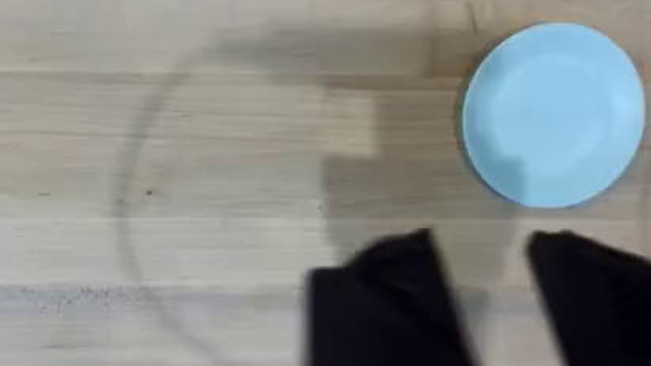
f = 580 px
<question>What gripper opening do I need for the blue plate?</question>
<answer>0.116 m</answer>
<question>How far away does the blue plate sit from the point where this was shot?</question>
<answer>0.364 m</answer>
